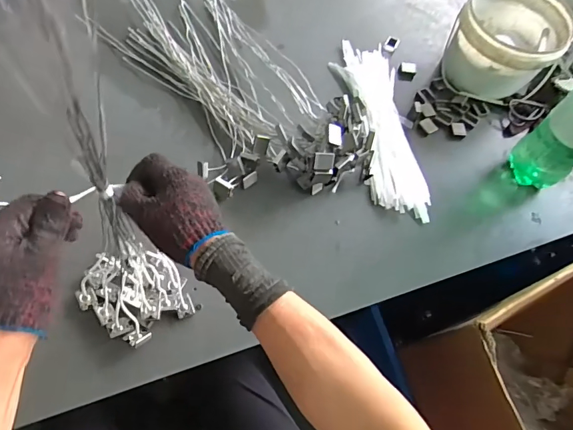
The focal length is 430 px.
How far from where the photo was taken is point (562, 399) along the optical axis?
113.2 cm

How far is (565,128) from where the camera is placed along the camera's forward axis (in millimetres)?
829

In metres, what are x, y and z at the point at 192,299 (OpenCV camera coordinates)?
(-0.155, 0.138, 0.683)

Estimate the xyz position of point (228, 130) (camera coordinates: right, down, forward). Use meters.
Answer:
(-0.118, -0.163, 0.864)

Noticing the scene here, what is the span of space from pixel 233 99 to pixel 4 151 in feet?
1.459

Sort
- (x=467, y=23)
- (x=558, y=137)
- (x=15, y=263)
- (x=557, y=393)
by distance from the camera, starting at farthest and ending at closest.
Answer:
(x=557, y=393)
(x=467, y=23)
(x=558, y=137)
(x=15, y=263)

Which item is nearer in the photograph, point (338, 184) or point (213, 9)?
point (338, 184)

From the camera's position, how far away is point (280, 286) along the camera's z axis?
16.69 inches

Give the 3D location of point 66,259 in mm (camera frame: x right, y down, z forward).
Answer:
(-351, 70, 650)

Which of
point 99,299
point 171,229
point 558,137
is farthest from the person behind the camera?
point 558,137

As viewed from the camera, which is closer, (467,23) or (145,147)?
(145,147)

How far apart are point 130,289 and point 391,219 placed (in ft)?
1.618

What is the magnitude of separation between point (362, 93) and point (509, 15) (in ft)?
1.467

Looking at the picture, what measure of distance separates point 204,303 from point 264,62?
1.748 feet

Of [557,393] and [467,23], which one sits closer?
[467,23]

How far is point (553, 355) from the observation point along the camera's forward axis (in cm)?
121.3

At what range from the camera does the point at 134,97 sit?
852 millimetres

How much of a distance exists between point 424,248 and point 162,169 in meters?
0.546

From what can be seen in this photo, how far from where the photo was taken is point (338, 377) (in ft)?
1.233

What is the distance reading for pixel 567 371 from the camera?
3.931 feet

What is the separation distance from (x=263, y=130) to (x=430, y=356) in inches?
22.08

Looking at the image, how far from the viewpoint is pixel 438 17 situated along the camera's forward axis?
1207 mm

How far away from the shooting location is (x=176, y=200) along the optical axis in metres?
0.433
